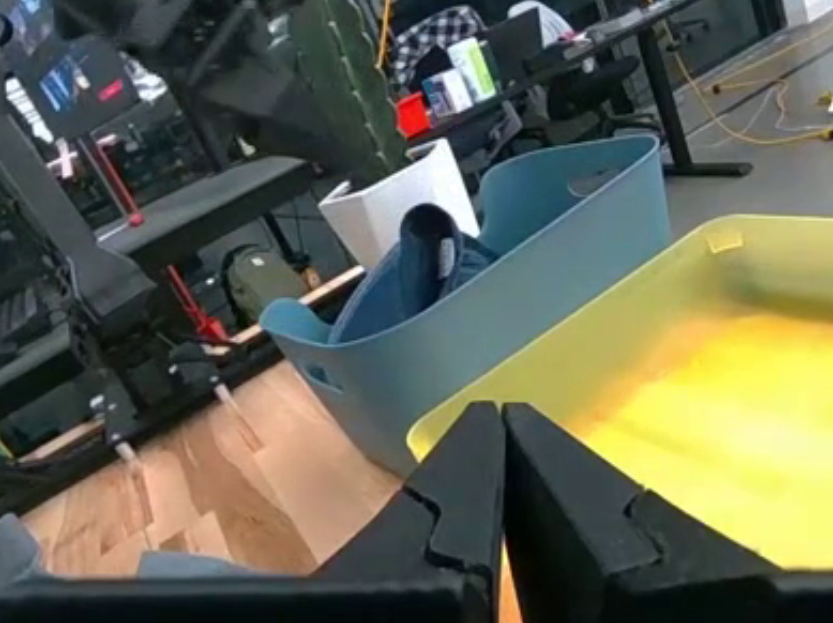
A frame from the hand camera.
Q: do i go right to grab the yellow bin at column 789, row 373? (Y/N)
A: Y
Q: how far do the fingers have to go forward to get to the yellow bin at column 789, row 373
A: Approx. 25.4cm.
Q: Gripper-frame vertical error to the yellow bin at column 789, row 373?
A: Down: 11.2cm.
